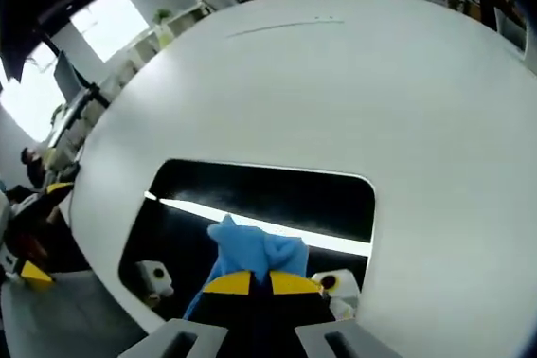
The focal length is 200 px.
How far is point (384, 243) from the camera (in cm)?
11.0
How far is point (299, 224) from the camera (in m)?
0.136
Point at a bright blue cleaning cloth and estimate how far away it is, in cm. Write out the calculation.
Location: (245, 248)
Edges: (218, 250), (304, 243)
Apparent span = √((304 - 218)² + (250 - 243)²) = 86 px
Actual span ≈ 5.3 cm
Depth = focal length · actual span / apparent span = 200 · 5.3 / 86 = 12.3 cm
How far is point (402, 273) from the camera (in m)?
0.095
